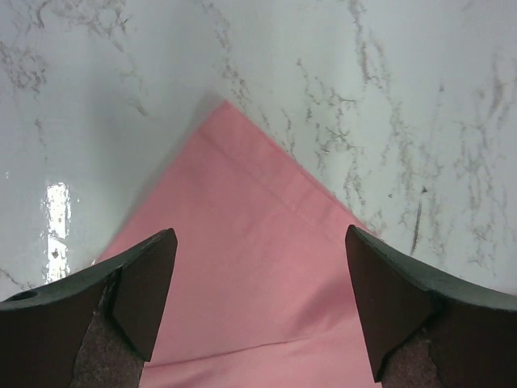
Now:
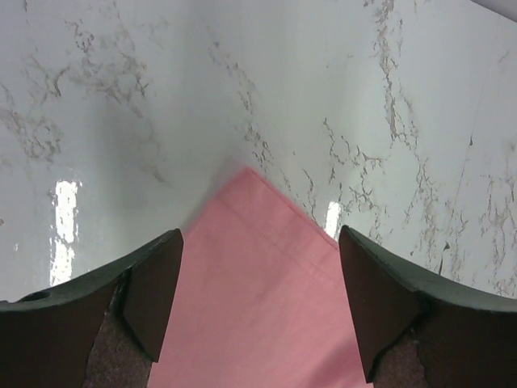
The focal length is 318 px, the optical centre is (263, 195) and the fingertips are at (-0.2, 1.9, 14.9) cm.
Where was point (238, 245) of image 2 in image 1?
[221, 178]
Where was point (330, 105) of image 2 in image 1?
[304, 47]
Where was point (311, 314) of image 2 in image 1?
[296, 252]
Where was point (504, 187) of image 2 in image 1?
[476, 133]
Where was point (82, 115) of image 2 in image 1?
[66, 47]
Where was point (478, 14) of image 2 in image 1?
out of view
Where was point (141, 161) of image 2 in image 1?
[124, 94]
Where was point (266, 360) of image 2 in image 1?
[255, 297]
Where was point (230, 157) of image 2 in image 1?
[210, 92]
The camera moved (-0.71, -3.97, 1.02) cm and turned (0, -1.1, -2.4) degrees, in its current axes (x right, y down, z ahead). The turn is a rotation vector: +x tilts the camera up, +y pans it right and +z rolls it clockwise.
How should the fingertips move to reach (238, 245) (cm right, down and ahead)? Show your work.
Same point in image 1: (221, 178)
Lens distortion: small
Without the rotation = (221, 178) rotated by (0, 1.1, 2.4) degrees = (228, 176)
Disparity in y = 176 − 245 = -69 px
Pixels from centre = 176 − 195 = -19 px
Depth = (focal length × move down − pixels from centre × move ahead) ÷ disparity = (318 × (-3.97) − (-19) × 1.02) ÷ (-69) = (-1262.46 − (-19.38)) ÷ (-69) = -1243.08 ÷ (-69) = 18.0 cm
Right of the camera = (x − centre x) × depth ÷ focal length = (238 − 263) × 18.0 ÷ 318 = -1.4 cm
Down from the camera = (y − centre y) × depth ÷ focal length = (245 − 195) × 18.0 ÷ 318 = 2.8 cm
Offset = (right, down, depth) − fingertips = (-1.4, 2.8, 18.0) − (-0.2, 1.9, 14.9) = (-1.2, 0.9, 3.1) cm
Would closing now pinch that exact spot? no
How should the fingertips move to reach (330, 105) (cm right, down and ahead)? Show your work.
Same point in image 1: (304, 47)
Lens distortion: small
Without the rotation = (304, 47) rotated by (0, 1.1, 2.4) degrees = (316, 49)
Disparity in y = 49 − 105 = -56 px
Pixels from centre = 49 − 195 = -146 px
Depth = (focal length × move down − pixels from centre × move ahead) ÷ disparity = (318 × (-3.97) − (-146) × 1.02) ÷ (-56) = (-1262.46 − (-148.92)) ÷ (-56) = -1113.54 ÷ (-56) = 19.9 cm
Right of the camera = (x − centre x) × depth ÷ focal length = (330 − 263) × 19.9 ÷ 318 = 4.2 cm
Down from the camera = (y − centre y) × depth ÷ focal length = (105 − 195) × 19.9 ÷ 318 = -5.6 cm
Offset = (right, down, depth) − fingertips = (4.2, -5.6, 19.9) − (-0.2, 1.9, 14.9) = (4.4, -7.5, 5.0) cm
Would closing now pinch that exact spot? no
